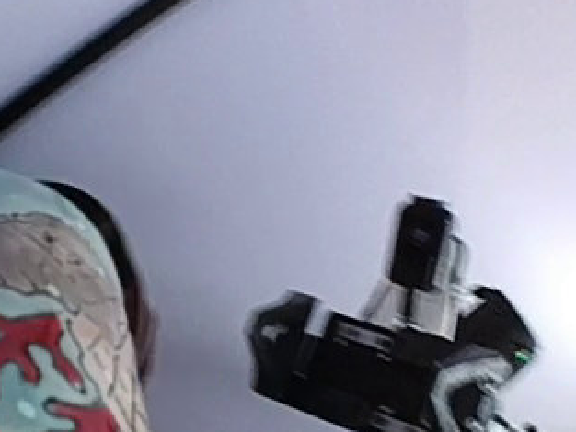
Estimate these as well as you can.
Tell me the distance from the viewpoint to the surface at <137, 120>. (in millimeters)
892
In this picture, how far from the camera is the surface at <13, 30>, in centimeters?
69.0
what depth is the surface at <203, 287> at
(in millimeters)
883
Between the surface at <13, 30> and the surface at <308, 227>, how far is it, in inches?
18.4
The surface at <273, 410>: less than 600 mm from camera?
nope
